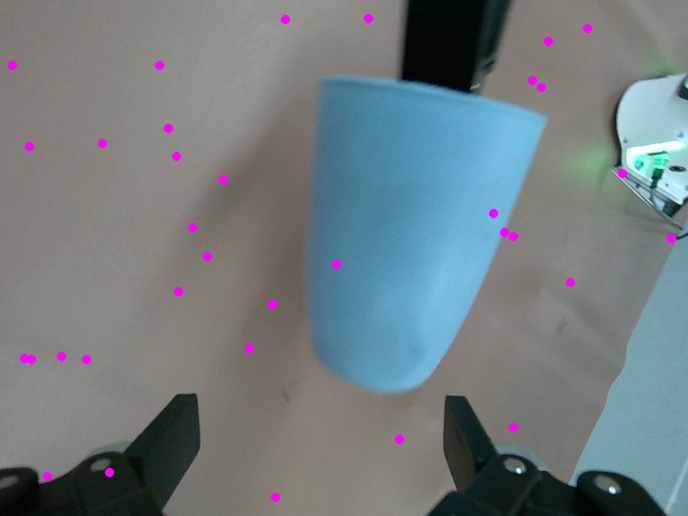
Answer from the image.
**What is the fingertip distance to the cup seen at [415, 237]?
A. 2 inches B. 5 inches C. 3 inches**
C

